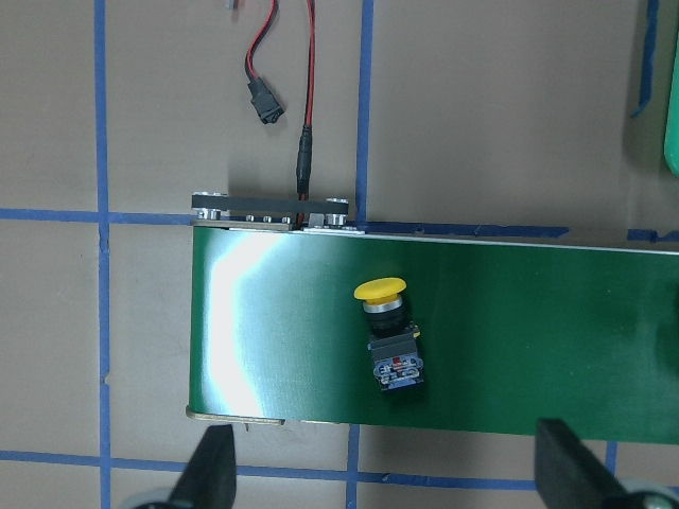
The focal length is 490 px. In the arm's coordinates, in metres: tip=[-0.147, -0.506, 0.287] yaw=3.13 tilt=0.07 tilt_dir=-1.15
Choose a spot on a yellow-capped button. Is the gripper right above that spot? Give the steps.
Yellow-capped button: at (383, 291)
Going straight down, the gripper lands at: (370, 319)
Gap right in the image ≈ 0.011 m
Gap up in the image ≈ 0.021 m
Image right, in the arm's axes = (cos(yaw), sin(yaw)) = (cos(3.13), sin(3.13)) = (-1.000, 0.012)
Image up, in the arm's axes = (-sin(yaw), cos(yaw)) = (-0.012, -1.000)
Move = gap right × image right + gap up × image up = 0.011 × (-1.000, 0.012) + 0.021 × (-0.012, -1.000) = (-0.011, -0.021) m
Target = tip + move = (-0.147, -0.506) + (-0.011, -0.021) = (-0.158, -0.527) m
Distance to move = √((-0.011)² + (-0.021)²) = 0.024 m
Lined up (within 0.02 m)? 0.024 ≥ 0.02, so no
